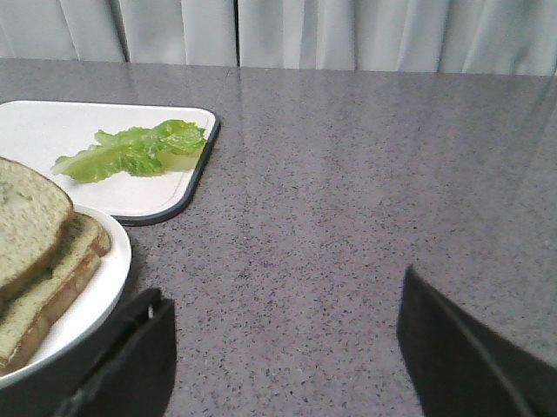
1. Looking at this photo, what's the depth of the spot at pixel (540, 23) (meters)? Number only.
0.685
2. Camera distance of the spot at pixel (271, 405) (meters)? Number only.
0.267
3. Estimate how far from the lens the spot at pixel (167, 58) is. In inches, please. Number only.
29.9
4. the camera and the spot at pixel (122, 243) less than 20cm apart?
nope
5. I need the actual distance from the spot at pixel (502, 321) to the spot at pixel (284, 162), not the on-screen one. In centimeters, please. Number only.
27.1
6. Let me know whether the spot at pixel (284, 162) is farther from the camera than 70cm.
nope
